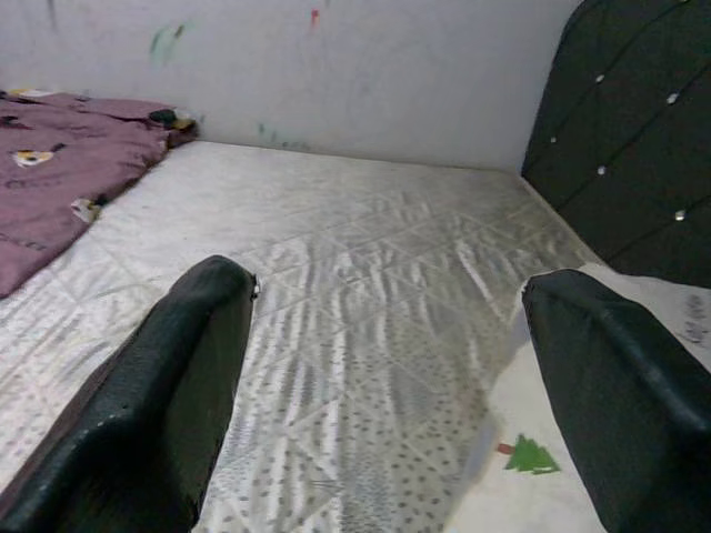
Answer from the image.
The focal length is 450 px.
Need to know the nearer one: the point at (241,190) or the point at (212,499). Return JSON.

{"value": "point at (212,499)"}

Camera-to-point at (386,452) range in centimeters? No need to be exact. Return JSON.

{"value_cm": 52}

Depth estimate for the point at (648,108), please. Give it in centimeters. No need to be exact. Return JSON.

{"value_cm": 89}

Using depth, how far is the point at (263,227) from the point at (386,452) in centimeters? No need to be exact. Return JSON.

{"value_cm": 57}

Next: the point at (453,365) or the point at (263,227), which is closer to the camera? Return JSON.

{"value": "point at (453,365)"}

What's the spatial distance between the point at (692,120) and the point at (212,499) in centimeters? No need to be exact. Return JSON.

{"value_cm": 94}

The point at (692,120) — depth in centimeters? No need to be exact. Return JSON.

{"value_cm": 78}

